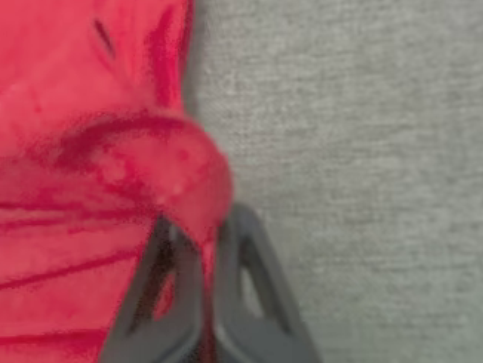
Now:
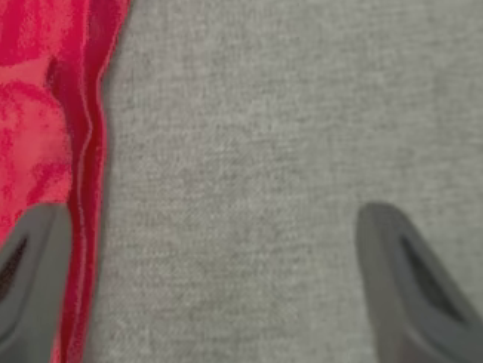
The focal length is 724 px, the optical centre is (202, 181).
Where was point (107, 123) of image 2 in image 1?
out of view
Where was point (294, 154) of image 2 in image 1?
out of view
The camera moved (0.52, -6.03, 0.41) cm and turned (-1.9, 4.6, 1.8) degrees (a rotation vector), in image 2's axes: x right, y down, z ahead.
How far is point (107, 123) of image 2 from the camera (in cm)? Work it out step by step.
Same point in image 1: out of view, so can't triangulate
Estimated depth ~ 17.1 cm
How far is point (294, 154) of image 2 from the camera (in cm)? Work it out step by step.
Same point in image 1: out of view, so can't triangulate
Estimated depth ~ 16.1 cm
